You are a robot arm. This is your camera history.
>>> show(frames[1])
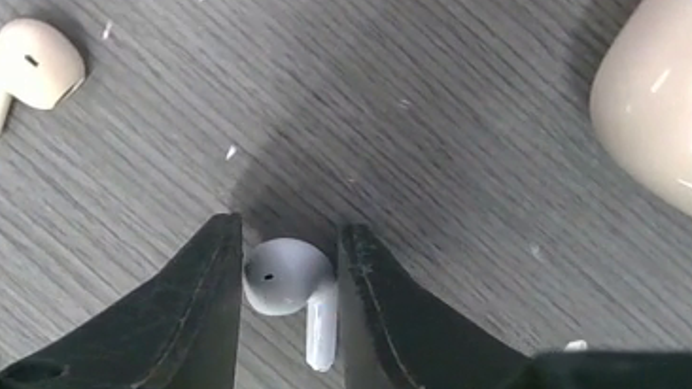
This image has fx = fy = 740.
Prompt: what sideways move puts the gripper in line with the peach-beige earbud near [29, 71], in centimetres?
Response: left by 4.8

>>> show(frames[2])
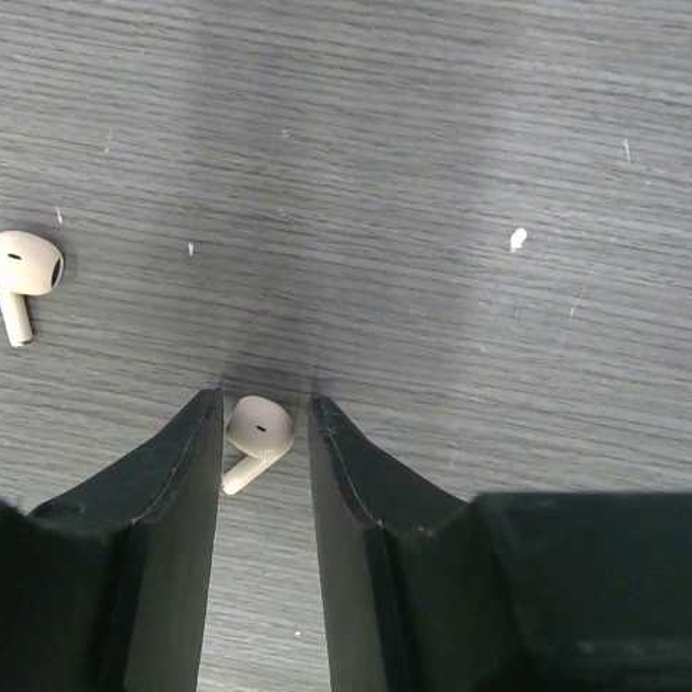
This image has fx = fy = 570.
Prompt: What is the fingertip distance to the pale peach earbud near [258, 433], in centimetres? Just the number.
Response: 0.5

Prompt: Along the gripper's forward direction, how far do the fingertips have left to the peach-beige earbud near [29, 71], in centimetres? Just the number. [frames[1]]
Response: 1.9

